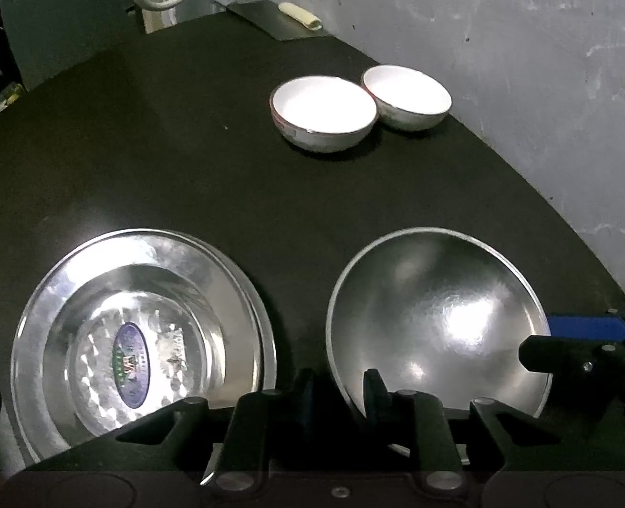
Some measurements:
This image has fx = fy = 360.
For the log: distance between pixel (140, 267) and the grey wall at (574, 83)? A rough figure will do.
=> 14 inches.
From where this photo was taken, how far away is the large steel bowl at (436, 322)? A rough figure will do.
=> 7 inches.
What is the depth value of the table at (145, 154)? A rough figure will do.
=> 11 inches.
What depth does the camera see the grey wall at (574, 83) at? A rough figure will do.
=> 8 inches.
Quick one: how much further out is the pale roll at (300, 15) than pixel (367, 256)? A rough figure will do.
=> 10 inches.
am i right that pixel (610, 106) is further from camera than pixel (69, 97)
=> Nope.
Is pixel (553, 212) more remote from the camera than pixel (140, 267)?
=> Yep.
